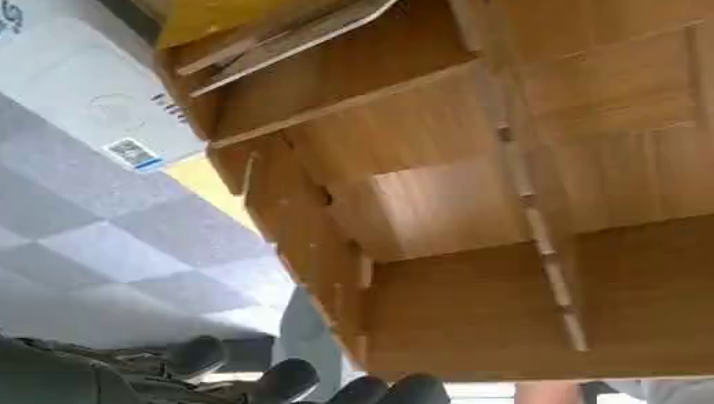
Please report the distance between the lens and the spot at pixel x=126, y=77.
The camera is 261 mm from the spot at pixel x=126, y=77.
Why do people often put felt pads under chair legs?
Felt pads help keep the legs from scratching the floor and make the chair quieter to move.
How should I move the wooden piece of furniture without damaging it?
Lift it with two people, don't drag it.
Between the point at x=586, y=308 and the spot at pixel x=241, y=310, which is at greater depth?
The spot at pixel x=241, y=310 is the farther one.
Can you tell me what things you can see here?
I can see wooden shelving, a white box with a printed label, a checkered grey floor, dark robot fingers and part of a person's skin.
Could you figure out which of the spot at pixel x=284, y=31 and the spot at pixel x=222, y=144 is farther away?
The spot at pixel x=222, y=144, I'd say.
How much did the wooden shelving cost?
I can't tell its price from a photo.
